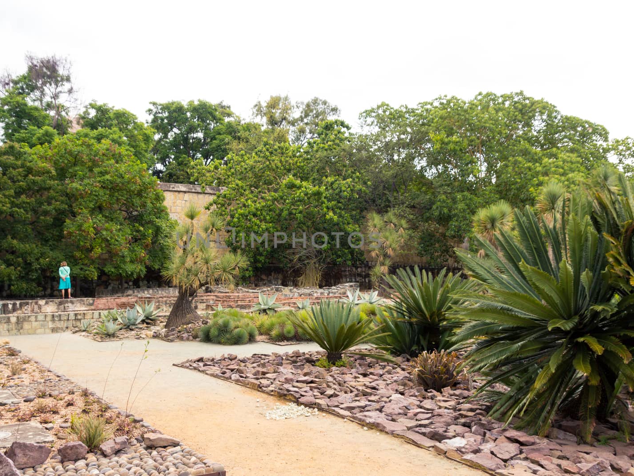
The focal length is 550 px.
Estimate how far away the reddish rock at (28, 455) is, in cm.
344.7
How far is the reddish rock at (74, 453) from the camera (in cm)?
359.2
